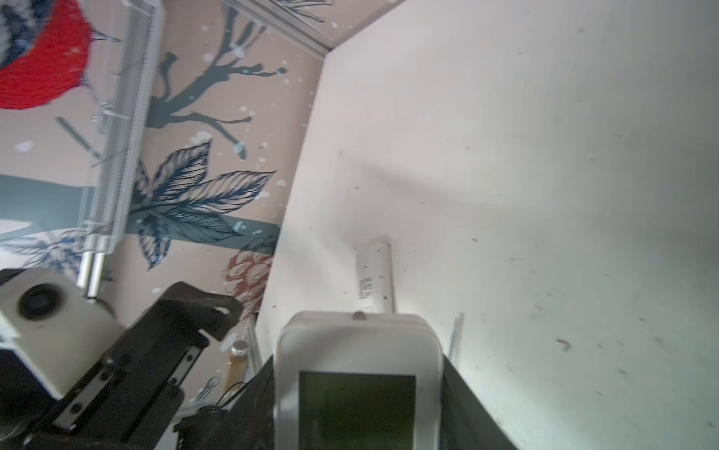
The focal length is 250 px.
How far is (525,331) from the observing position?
16.5 cm

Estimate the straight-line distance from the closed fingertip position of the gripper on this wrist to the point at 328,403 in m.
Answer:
0.02

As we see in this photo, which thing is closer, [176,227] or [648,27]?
[648,27]

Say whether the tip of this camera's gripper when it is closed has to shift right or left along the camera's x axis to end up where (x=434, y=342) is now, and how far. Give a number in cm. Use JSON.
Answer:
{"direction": "right", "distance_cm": 2.5}

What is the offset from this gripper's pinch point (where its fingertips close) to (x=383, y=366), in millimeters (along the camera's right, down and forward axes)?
(9, -8, -15)

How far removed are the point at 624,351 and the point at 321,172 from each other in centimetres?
46.0

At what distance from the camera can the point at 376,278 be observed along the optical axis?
274mm

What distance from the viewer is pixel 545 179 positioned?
172 millimetres

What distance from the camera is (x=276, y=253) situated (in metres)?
0.66

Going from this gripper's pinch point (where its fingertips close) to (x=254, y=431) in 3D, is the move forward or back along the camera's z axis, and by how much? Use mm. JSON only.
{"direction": "back", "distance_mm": 28}

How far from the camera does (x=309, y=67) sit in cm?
65.7

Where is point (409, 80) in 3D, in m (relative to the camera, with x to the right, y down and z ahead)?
(0.064, -0.166, 0.319)

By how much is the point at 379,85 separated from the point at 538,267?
318 mm

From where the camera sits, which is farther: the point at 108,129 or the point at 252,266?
the point at 252,266

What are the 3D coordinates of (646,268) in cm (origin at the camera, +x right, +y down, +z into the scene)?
(14.5, 2.2, 12.7)

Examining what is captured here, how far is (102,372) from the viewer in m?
0.19

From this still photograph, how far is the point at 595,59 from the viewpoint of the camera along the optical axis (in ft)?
0.53

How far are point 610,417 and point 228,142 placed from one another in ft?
2.37

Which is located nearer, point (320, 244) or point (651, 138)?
point (651, 138)

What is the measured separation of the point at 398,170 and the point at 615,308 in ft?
0.71

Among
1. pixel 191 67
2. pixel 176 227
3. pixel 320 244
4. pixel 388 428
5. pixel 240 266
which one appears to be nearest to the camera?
pixel 388 428

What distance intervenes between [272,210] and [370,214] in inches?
18.11

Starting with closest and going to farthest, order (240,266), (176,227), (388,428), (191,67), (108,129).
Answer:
(388,428) → (108,129) → (191,67) → (176,227) → (240,266)

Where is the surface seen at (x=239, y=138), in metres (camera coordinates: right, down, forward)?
(-0.297, -0.194, 0.629)

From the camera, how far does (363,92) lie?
41.8 cm

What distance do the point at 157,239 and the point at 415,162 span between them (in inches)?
25.46

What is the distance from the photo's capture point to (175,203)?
0.61 m
